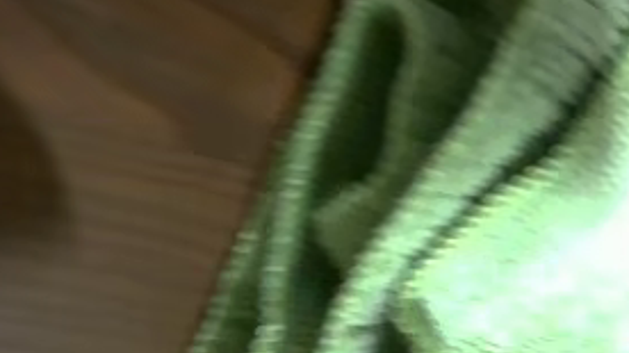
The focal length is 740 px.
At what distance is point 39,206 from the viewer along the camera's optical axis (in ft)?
0.407

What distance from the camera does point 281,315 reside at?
5.31 inches

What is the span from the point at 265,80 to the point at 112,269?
0.143 feet

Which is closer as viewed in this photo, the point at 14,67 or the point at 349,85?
the point at 14,67

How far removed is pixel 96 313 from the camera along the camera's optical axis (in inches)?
5.31

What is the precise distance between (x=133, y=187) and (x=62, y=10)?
0.031m

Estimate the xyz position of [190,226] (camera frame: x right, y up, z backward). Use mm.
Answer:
(-22, -10, -141)

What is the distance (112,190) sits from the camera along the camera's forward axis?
13.0 cm

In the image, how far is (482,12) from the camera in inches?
5.40

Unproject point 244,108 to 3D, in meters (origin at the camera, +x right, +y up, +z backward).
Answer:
(-0.012, 0.012, -0.141)

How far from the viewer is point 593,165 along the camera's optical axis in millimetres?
125

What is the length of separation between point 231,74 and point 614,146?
0.226 ft

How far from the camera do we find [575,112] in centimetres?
12.2

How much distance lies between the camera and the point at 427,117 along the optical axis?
12.6 cm

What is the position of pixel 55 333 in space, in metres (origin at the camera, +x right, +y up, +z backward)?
(-0.044, -0.027, -0.132)

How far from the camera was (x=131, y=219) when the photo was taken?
0.134m

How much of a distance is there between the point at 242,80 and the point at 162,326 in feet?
0.160

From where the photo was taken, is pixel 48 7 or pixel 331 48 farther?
pixel 331 48

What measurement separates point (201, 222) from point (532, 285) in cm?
6.5

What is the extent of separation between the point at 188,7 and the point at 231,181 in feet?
0.107
